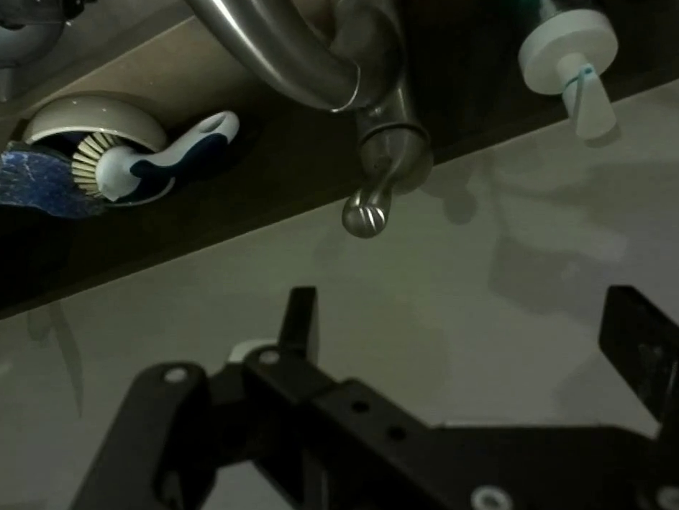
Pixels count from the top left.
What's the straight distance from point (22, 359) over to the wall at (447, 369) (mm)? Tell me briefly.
About 510 mm, straight-line.

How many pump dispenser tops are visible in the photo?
One

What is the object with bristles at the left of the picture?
A dish brush

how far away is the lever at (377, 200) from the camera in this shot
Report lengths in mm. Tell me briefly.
Roughly 270 mm from the viewpoint.

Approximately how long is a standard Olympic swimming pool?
A standard Olympic swimming pool is 50 metres long.

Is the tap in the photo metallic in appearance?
Yes, it is.

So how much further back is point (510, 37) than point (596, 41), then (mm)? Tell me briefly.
Around 98 mm, I think.

